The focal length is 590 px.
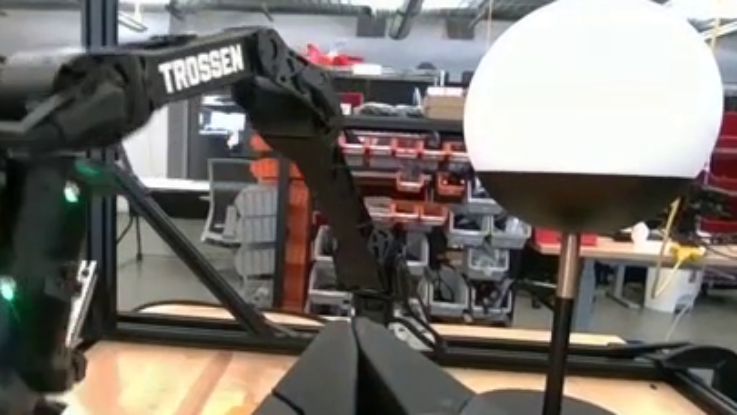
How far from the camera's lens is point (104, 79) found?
0.333 metres

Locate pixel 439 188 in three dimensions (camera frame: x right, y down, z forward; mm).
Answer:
(261, -70, 2331)

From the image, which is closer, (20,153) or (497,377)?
(20,153)

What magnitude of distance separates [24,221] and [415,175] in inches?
82.43

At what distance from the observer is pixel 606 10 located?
0.482m

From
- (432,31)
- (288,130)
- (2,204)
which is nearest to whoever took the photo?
(2,204)

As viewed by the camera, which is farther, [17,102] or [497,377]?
[497,377]

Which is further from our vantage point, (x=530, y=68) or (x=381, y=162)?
(x=381, y=162)

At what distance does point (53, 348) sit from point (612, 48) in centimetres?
43.6

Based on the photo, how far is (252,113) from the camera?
0.543 m

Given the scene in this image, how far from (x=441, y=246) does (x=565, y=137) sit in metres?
1.917

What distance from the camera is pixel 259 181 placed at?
8.776ft

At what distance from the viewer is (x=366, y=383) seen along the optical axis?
0.085 meters

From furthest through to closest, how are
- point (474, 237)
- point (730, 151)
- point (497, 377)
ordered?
point (730, 151) → point (474, 237) → point (497, 377)

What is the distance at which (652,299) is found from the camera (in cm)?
360.7

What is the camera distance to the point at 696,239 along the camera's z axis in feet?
8.511

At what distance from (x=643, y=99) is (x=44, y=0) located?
191.23 inches

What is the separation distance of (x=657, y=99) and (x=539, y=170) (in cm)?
9.4

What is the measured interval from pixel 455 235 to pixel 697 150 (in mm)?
1829

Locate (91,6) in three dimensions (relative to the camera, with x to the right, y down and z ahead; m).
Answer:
(-0.338, -0.246, 0.695)

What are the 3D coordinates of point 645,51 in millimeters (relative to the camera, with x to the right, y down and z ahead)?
(200, -113, 470)

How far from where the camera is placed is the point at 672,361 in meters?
0.774

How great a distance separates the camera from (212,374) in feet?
2.171
